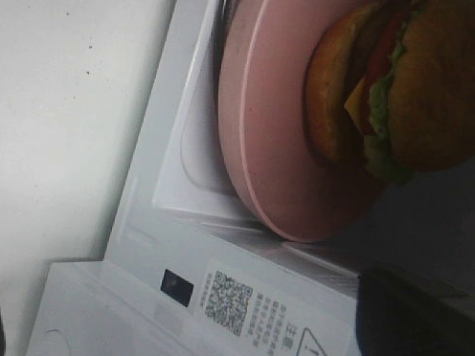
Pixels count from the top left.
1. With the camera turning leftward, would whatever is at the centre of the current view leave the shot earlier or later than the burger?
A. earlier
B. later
B
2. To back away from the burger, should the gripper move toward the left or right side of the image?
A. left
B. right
A
